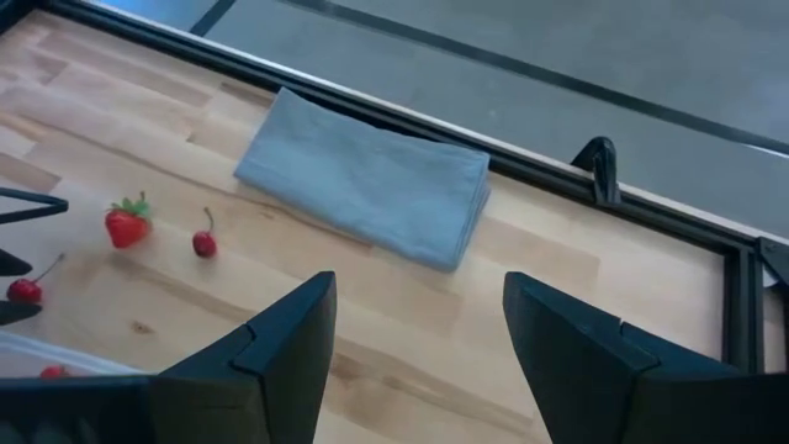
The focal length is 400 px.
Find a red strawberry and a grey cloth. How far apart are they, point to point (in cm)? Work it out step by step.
Red strawberry: at (127, 222), depth ≈ 35.8 cm
Grey cloth: at (396, 189), depth ≈ 40.8 cm
Difference in the image plane ≈ 24.4 cm
Depth difference = 40.8 - 35.8 = 5.0 cm
Distance = √(difference in the image plane² + depth difference²) = √(24.4² + 5.0²) = 24.9 cm
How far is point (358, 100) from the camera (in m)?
0.451
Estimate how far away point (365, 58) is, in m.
1.711
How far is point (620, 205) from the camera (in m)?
0.405
